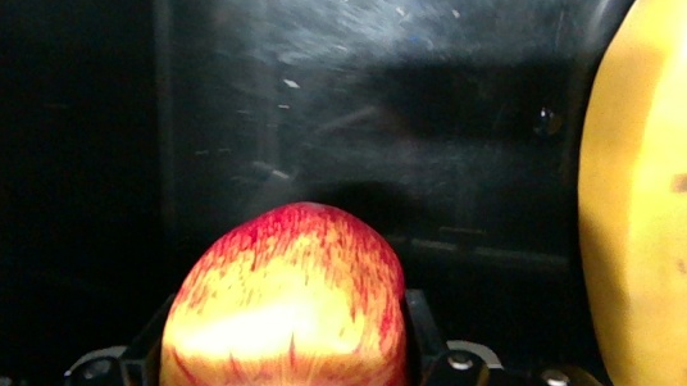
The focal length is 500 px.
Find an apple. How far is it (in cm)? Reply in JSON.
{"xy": [285, 334], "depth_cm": 11.7}
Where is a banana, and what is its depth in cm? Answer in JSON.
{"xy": [658, 148], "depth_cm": 14.0}
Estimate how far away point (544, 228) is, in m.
0.19
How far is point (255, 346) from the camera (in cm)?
11.6
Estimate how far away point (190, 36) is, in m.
0.20
